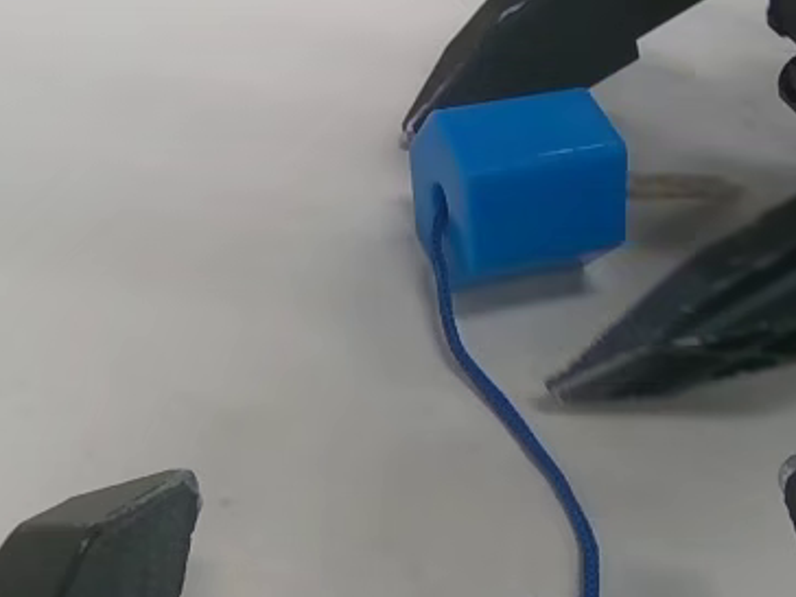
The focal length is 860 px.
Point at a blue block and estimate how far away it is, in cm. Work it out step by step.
Position in the image: (530, 173)
Edge pixels: (413, 204), (627, 171)
Size in pixels = sqrt((627 - 413)^2 + (204 - 171)^2) = 217 px
Actual size ≈ 3.9 cm
Depth = focal length * actual size / size in pixels = 860 * 3.9 / 217 = 15.5 cm
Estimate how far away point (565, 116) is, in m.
0.147
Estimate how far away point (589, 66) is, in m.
0.170
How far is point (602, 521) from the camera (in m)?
0.133
